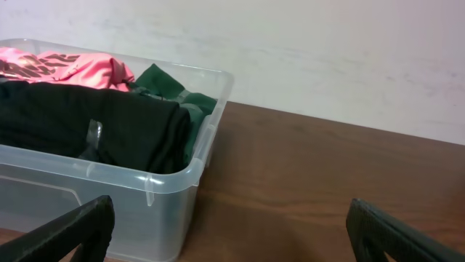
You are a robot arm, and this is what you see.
Which direction and how far sideways to align the fingertips with the container at x=51, y=182?
a: 146 millimetres left b: 146 millimetres right
a
Depth estimate for the container at x=51, y=182, please.
a: 118 millimetres b: 189 millimetres c: 302 millimetres d: 482 millimetres
b
sideways move needed to align with the green garment at x=155, y=84?
a: 112 millimetres left b: 112 millimetres right
a
Find: distance between gripper tips and the black garment at x=49, y=111.
a: 479 millimetres b: 229 millimetres
b
The green garment at x=155, y=84 — depth?
a: 91 millimetres b: 679 millimetres c: 177 millimetres d: 347 millimetres
d
